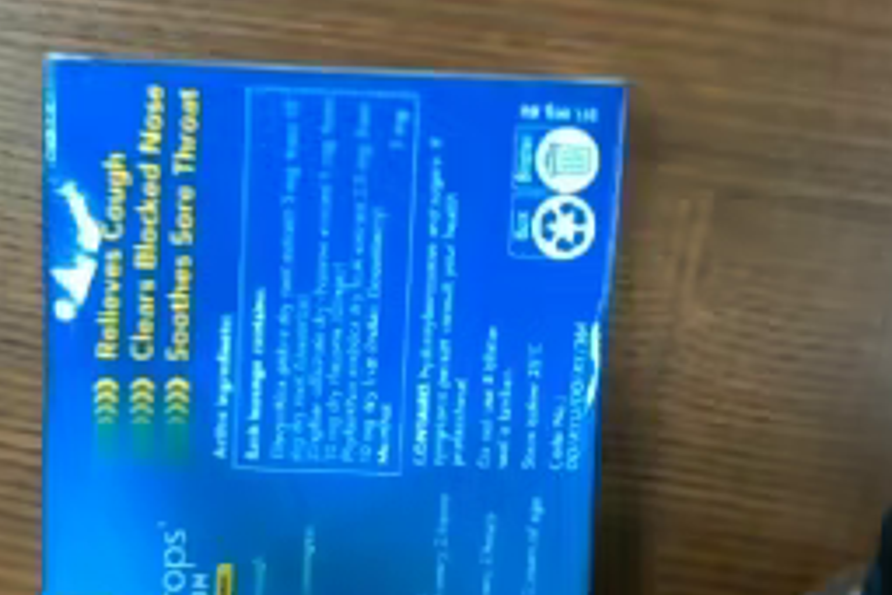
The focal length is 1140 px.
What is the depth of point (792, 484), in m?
0.19
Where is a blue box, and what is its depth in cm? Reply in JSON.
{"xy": [334, 232], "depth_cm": 15.8}
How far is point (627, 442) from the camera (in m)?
0.19
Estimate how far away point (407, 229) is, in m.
0.16
